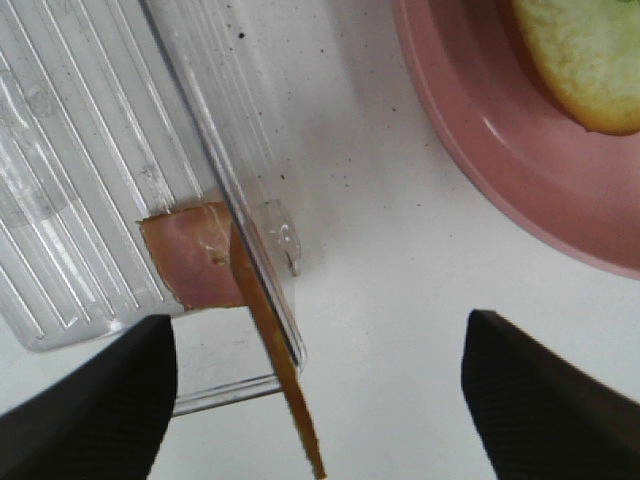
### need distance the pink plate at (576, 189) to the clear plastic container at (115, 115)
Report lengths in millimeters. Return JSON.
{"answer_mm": 158}

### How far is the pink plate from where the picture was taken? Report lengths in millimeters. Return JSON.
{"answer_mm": 166}

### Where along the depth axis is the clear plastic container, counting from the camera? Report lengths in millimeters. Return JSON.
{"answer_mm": 172}

